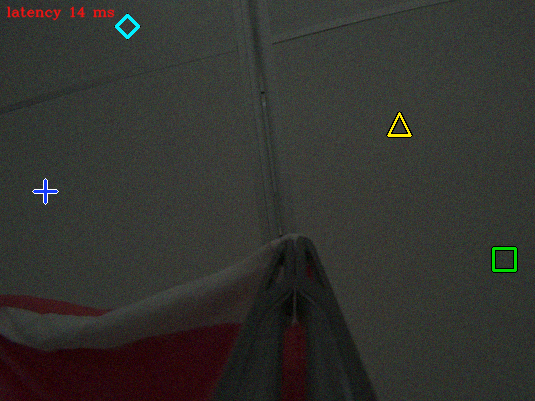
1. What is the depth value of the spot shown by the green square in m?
Somewhere near 0.449 m.
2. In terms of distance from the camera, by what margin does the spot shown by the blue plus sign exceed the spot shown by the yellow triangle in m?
My estimate is 0.162 m.
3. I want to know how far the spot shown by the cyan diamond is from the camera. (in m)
Maybe 0.613 m.
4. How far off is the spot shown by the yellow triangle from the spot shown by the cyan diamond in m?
That's roughly 0.608 m.
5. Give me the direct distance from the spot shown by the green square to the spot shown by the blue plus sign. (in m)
approx 0.951 m
